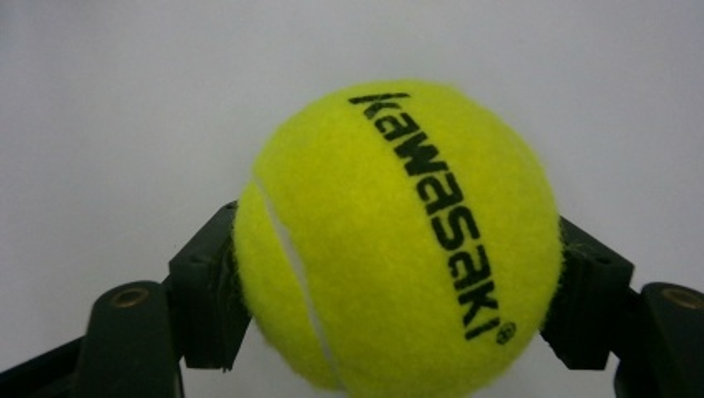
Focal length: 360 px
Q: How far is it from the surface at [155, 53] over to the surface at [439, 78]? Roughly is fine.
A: Estimated: 5 in.
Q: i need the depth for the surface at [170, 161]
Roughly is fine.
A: Roughly 6 in from the viewpoint.
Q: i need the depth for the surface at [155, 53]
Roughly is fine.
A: Its depth is about 7 in.
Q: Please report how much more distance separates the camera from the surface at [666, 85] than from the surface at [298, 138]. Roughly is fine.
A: Something like 4 in.
